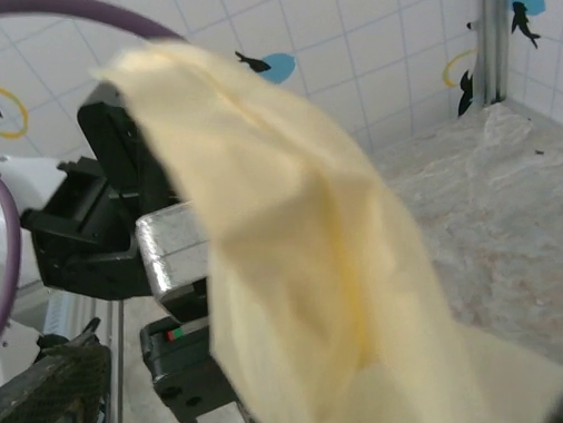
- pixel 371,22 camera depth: 67.2 cm
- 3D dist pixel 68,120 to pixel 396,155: 52.1 cm
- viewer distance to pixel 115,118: 19.5 cm
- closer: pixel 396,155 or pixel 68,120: pixel 68,120
